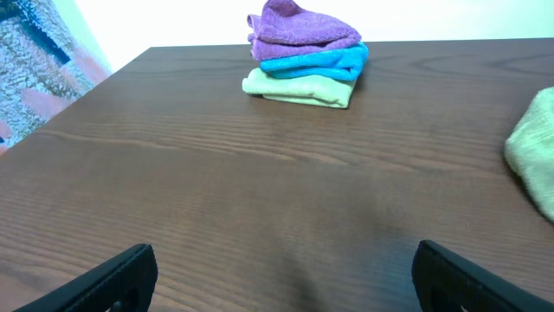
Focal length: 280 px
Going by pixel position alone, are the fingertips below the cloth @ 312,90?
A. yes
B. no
A
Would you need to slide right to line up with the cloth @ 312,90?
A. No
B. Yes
B
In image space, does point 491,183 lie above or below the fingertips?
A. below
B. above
B
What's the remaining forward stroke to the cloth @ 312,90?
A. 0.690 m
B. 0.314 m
B
